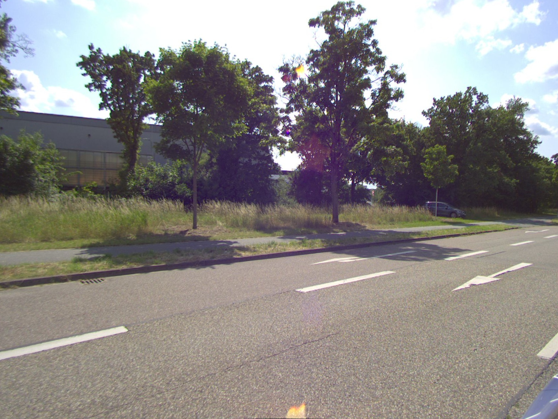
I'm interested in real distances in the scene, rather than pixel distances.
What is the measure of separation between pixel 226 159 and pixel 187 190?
5135mm

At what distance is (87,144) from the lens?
36.0m

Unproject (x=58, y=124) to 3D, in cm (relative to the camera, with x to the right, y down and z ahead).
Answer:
(-2197, -816, 3495)

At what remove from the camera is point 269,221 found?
57.5 feet

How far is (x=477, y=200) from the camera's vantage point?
42.5 meters

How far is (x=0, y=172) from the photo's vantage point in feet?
76.4

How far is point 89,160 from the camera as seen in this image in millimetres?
30656

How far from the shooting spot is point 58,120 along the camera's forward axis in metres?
34.9

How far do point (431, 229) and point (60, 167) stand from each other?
1161 inches

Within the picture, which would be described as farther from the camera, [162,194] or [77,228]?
[162,194]

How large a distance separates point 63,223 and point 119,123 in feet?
43.4

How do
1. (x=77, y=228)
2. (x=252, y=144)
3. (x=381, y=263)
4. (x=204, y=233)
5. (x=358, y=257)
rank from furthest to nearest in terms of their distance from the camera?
1. (x=252, y=144)
2. (x=204, y=233)
3. (x=77, y=228)
4. (x=358, y=257)
5. (x=381, y=263)

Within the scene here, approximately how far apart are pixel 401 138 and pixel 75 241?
34.3 m

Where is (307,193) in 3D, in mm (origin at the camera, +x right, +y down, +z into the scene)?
(3363, -1812, 40349)

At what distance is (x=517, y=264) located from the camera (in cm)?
914

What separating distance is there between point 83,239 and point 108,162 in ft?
73.8

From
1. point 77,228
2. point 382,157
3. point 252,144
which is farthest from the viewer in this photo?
point 252,144

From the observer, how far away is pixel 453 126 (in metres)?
45.4

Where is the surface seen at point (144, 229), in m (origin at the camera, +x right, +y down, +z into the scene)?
(-5.18, 0.73, 13.50)

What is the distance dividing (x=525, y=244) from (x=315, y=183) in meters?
28.7

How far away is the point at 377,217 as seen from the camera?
23877 mm

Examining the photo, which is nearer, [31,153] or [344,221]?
[344,221]

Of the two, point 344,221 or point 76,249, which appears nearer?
point 76,249
